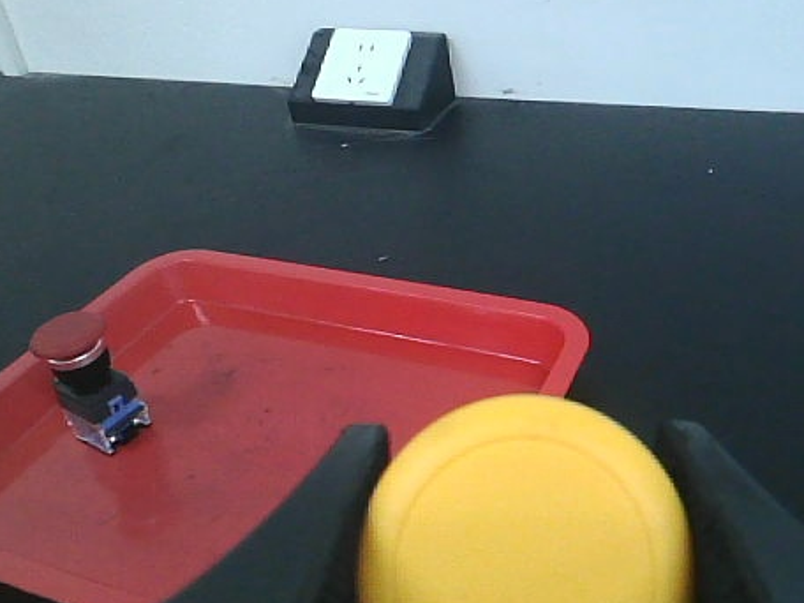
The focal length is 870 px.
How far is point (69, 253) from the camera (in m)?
0.71
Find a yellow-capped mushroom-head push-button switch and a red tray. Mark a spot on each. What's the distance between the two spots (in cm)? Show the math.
Yellow-capped mushroom-head push-button switch: at (528, 565), depth ≈ 8.5 cm
Red tray: at (253, 357), depth ≈ 56.8 cm
Difference across the image ≈ 17.7 cm
Depth difference = 56.8 - 8.5 = 48.3 cm
Total distance = √(difference across the image² + depth difference²) = √(17.7² + 48.3²) = 51.4 cm
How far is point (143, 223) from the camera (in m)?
0.74
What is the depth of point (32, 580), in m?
0.39
